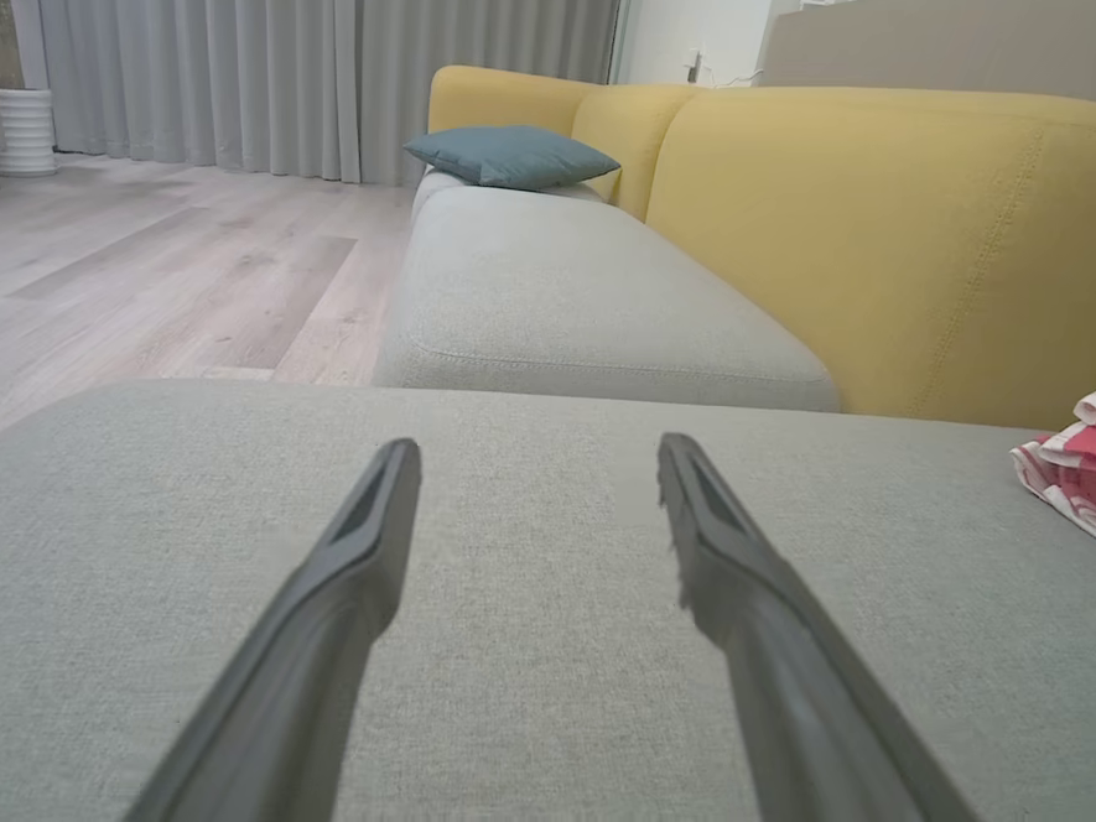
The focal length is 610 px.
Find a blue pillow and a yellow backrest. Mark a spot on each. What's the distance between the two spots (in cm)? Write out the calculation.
Blue pillow: at (521, 157), depth ≈ 166.6 cm
Yellow backrest: at (957, 229), depth ≈ 63.9 cm
Gap in the image plane ≈ 69.6 cm
Depth gap = 166.6 - 63.9 = 102.7 cm
Straight-line distance = √(gap in the image plane² + depth gap²) = √(69.6² + 102.7²) = 124.1 cm
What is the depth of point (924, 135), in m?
0.709
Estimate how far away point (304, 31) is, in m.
3.181
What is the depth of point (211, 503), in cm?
32.1
